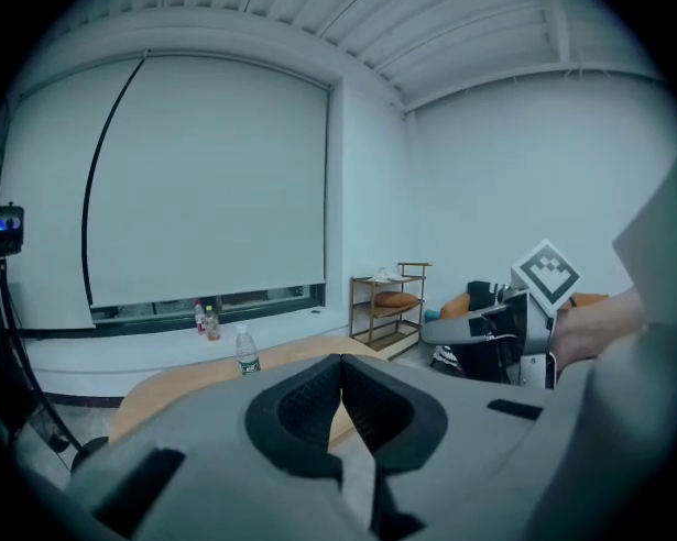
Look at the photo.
Operator: Relative to point (x=346, y=297), how far back does point (x=427, y=131) sit in m? Digits only.
Robot: 0.22
Operator: Relative to point (x=244, y=309), how far back does point (x=423, y=274) sit in m? Digits only.
Robot: 0.24
Operator: Relative to point (x=271, y=331), how far back does point (x=302, y=230) sit in m? Digits only.
Robot: 0.25
Operator: please estimate depth for point (x=341, y=140)
Use m. Digits only.
Robot: 1.17
Operator: Distance from point (x=271, y=331) to point (x=244, y=309) in m? Digits only.
Robot: 0.39
Operator: Estimate, in the real 3D scene, the distance from point (x=346, y=297) to point (x=302, y=230). Use m. Digits only.
Robot: 0.64
